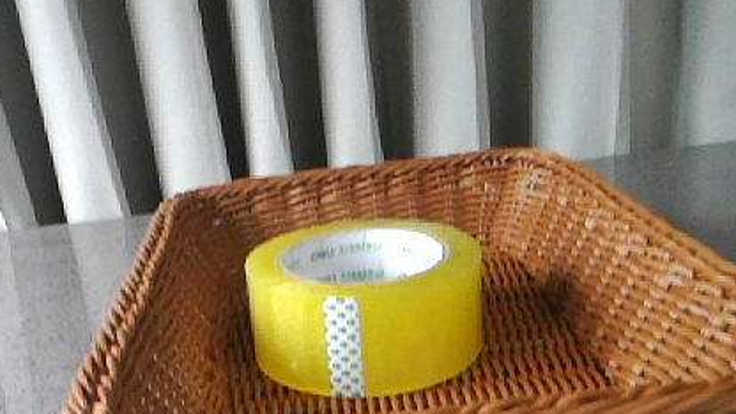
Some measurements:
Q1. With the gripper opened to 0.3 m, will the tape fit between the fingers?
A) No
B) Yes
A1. B) Yes

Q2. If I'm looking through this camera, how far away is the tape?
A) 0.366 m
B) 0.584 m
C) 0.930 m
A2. A) 0.366 m

